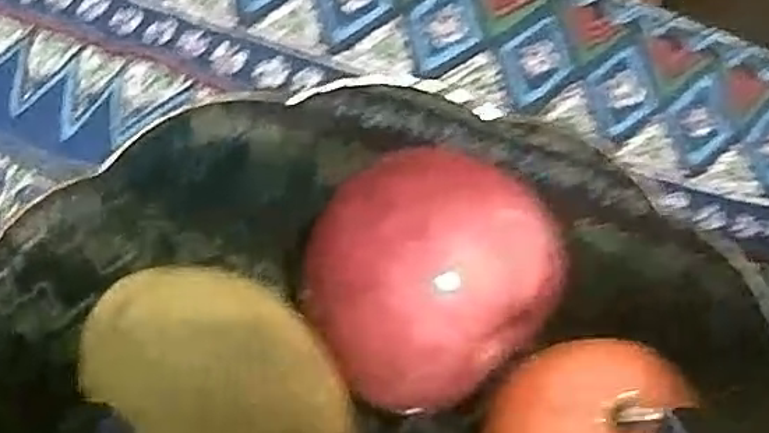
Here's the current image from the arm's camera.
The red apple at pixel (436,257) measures 68 millimetres across.
